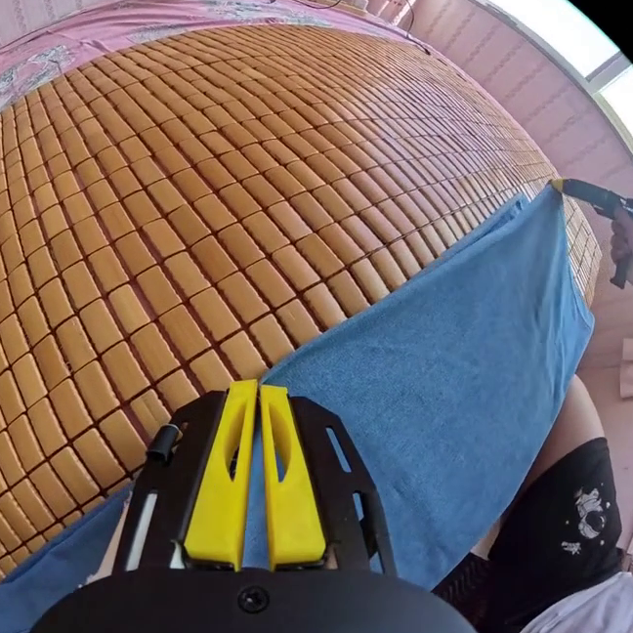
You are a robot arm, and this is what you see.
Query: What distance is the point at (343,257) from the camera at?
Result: Approximately 7.9 in.
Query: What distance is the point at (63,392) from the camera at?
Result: Approximately 4.4 in.
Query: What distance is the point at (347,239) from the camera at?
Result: Approximately 8.2 in.
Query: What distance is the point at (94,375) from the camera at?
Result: Approximately 4.9 in.
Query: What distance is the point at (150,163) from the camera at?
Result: Approximately 7.4 in.
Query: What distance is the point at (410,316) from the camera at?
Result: Approximately 7.9 in.
